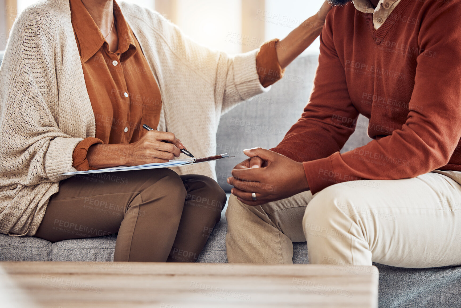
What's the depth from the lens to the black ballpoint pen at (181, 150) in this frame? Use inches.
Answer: Roughly 40.0 inches.
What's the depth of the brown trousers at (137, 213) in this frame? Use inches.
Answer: Roughly 36.0 inches.
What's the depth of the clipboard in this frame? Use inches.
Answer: Roughly 33.2 inches.
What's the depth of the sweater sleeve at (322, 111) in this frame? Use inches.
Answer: Roughly 41.4 inches.
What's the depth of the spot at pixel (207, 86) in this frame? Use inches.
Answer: Roughly 48.5 inches.
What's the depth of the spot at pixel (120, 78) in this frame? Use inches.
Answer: Roughly 43.0 inches.
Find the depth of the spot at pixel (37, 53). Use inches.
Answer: Roughly 37.5 inches.
